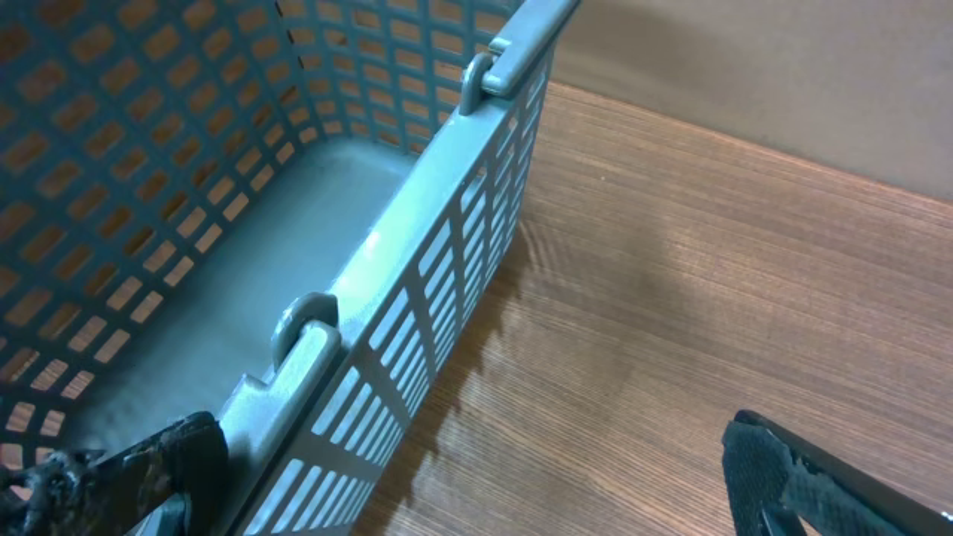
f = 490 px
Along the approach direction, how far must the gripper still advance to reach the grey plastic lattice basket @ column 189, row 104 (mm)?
304 millimeters.
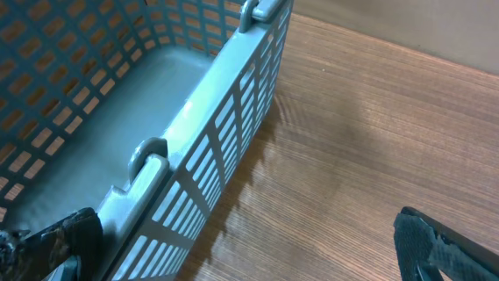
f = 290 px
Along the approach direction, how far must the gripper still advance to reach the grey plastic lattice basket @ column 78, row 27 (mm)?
292 millimeters.
